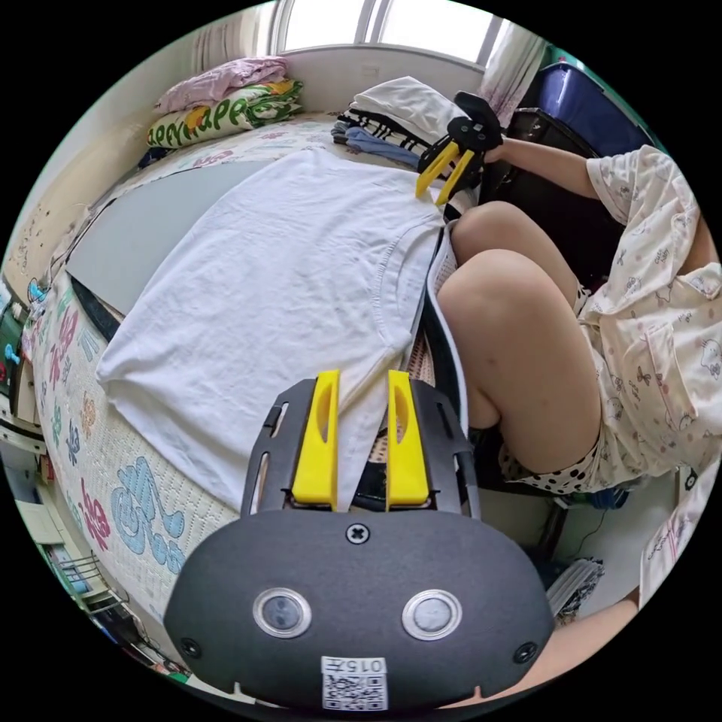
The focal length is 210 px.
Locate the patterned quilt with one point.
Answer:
(135, 511)

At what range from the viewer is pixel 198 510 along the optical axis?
189 millimetres

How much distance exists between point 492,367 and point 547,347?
7.3 cm

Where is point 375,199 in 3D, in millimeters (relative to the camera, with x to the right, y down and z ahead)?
(25, -363, 366)

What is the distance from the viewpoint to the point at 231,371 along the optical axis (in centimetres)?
23.8

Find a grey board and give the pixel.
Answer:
(143, 226)

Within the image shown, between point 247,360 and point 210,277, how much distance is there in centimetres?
17.4

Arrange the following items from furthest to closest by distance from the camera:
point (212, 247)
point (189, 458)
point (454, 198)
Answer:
point (454, 198), point (212, 247), point (189, 458)

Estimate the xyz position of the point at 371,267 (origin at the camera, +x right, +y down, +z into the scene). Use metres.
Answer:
(0.011, -0.157, 0.304)

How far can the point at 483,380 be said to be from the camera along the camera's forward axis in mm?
235

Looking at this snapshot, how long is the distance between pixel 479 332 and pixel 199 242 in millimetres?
499

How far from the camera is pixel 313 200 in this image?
34.7 centimetres

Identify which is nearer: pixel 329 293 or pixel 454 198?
pixel 329 293

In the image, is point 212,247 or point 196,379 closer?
point 196,379

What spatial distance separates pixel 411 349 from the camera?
0.884 ft

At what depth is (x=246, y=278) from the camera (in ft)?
0.906

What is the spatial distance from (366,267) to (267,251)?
167 mm

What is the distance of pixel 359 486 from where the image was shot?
21.5 centimetres

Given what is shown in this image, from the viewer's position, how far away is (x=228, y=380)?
23.4 cm

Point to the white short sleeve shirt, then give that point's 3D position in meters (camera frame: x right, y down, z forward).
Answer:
[286, 278], at (-0.115, -0.134, 0.283)
